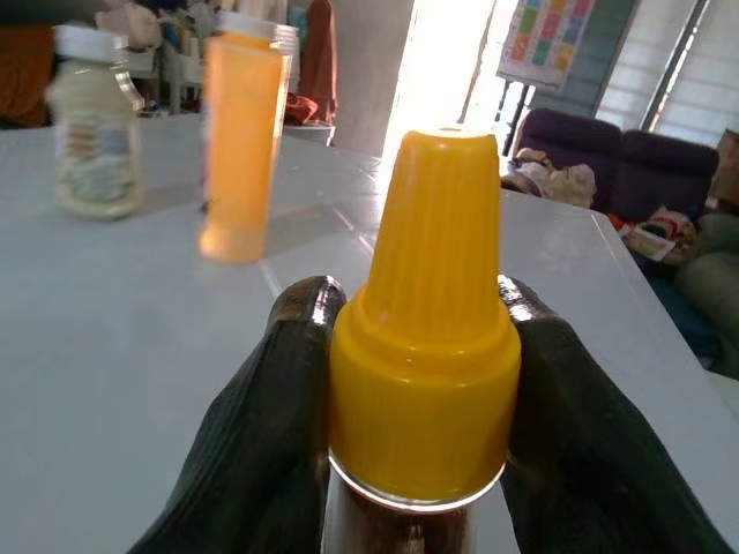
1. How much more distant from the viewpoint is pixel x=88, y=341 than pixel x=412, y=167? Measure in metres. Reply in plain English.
Estimated 0.170 m.
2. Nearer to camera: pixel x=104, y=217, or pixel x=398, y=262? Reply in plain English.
Pixel x=398, y=262, by the look of it.
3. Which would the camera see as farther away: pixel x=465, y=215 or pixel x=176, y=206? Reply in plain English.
Pixel x=176, y=206 is the more distant one.
